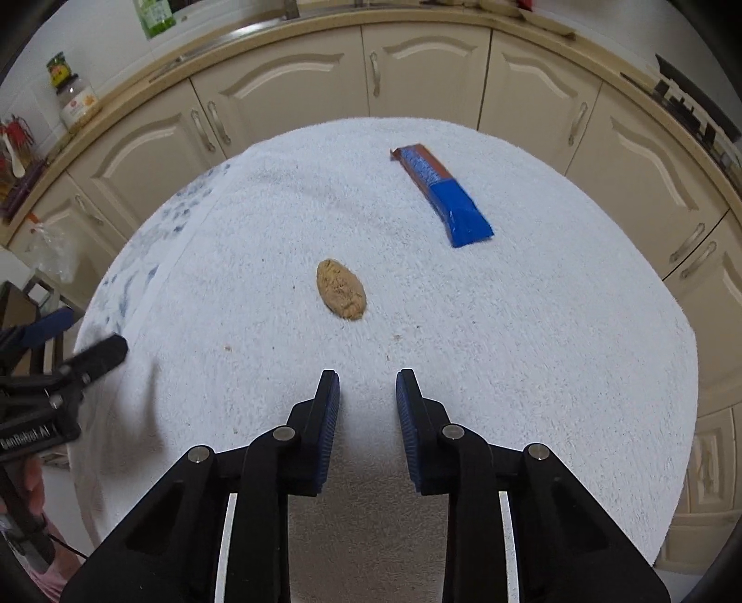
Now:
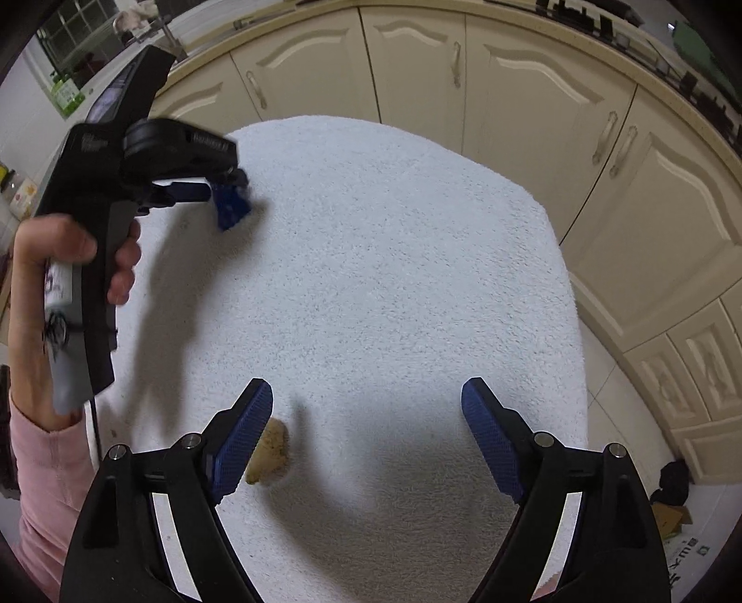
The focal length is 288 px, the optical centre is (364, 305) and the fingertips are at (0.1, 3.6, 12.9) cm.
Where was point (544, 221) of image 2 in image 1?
[694, 345]
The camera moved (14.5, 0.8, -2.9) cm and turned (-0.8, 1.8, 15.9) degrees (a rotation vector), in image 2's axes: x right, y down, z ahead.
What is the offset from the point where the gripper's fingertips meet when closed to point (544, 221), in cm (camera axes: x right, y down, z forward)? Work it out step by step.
Match in image 1: (694, 345)
Lens distortion: too large to triangulate
Estimated depth ≈ 14.0 cm
Right of the camera ≈ 10.6 cm
Down from the camera ≈ -4.9 cm
Offset = (right, down, depth) - fingertips = (10.6, -4.9, 14.0) - (0.1, 3.6, 12.9) = (10.5, -8.5, 1.1) cm
Would the fingertips close on that exact spot? no
